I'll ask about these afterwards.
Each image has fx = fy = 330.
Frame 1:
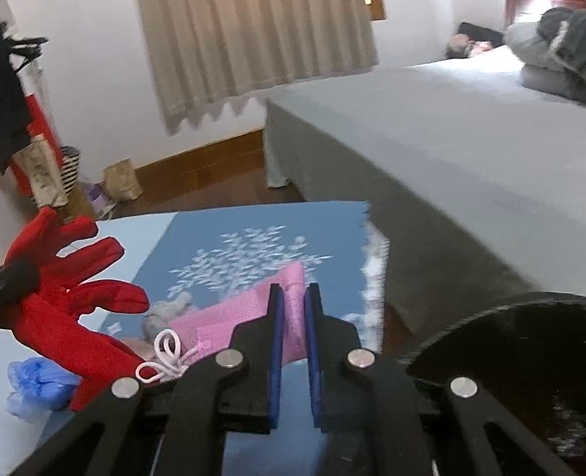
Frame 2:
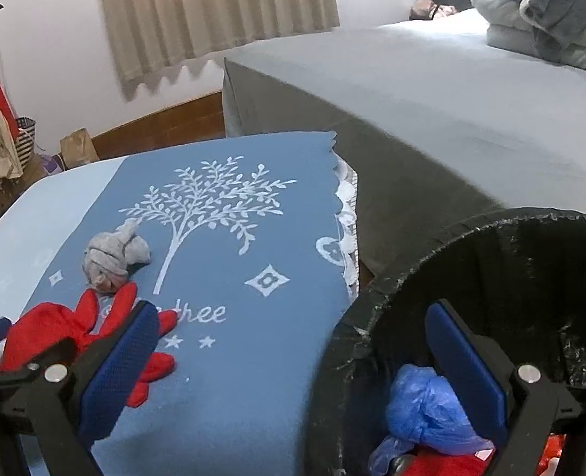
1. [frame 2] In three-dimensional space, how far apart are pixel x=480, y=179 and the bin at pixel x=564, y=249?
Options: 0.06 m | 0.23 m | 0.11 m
0.23 m
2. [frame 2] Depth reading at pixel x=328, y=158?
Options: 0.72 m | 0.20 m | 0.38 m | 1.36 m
0.38 m
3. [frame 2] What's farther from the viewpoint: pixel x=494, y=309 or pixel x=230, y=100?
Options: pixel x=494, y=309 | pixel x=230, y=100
pixel x=230, y=100
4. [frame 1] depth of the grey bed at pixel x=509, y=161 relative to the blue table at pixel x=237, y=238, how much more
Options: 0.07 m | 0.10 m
0.10 m
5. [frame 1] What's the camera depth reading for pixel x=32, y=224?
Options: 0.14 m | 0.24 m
0.14 m
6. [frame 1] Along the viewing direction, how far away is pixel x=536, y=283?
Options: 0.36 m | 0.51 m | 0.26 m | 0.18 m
0.36 m
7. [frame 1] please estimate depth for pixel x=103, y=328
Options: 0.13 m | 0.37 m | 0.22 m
0.37 m
